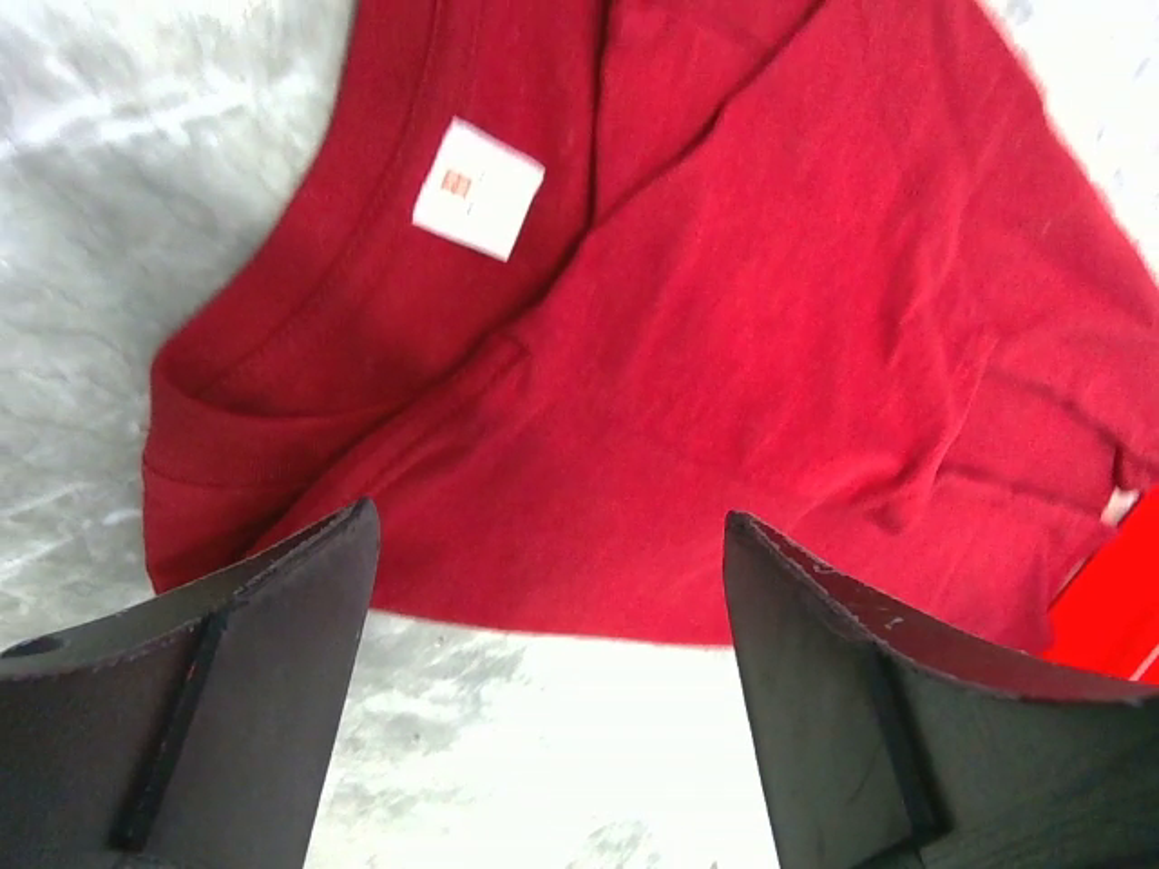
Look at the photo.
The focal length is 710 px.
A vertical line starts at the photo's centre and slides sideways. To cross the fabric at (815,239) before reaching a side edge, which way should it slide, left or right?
right
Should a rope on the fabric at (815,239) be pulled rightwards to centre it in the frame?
no
